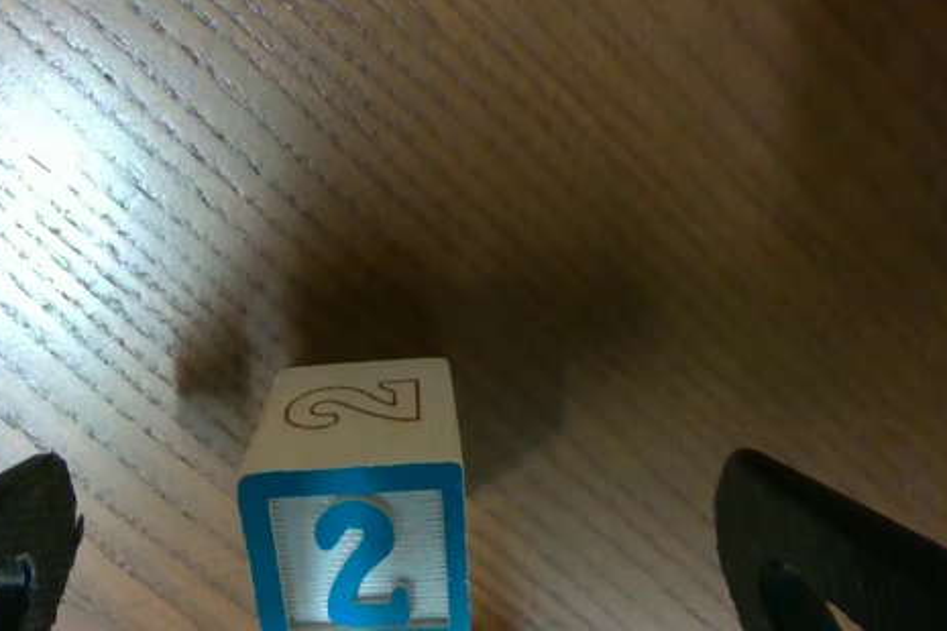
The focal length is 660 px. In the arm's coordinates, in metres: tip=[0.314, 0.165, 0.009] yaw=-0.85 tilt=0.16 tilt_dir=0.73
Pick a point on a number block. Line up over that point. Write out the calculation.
Number block: at (349, 477)
Where the gripper would land: (385, 504)
Offset right in the picture ~ -0.005 m
Offset up in the picture ~ 0.010 m
Picture right, in the arm's axes = (cos(yaw), sin(yaw)) = (cos(-0.85), sin(-0.85)) = (0.660, -0.751)
Picture up, in the arm's axes = (-sin(yaw), cos(yaw)) = (0.751, 0.660)
Move = offset right * picture right + offset up * picture up = -0.005 * (0.660, -0.751) + 0.010 * (0.751, 0.660) = (0.004, 0.010) m
New position = tip + move = (0.314, 0.165) + (0.004, 0.010) = (0.318, 0.175) m
Distance to move = sqrt(0.004**2 + 0.010**2) = 0.011 m
Lined up before moving (within 0.02 m)? 0.011 < 0.02, so yes
